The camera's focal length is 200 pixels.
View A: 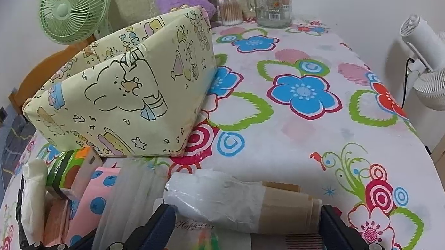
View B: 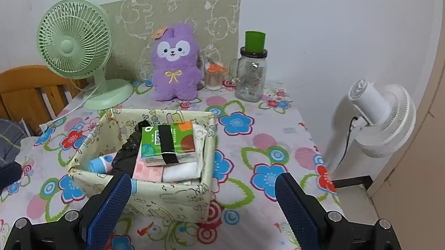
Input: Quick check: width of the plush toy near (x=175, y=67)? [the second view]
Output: About 5.0 inches
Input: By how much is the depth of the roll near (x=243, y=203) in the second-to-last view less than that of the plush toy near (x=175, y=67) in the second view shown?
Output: 15.6 inches
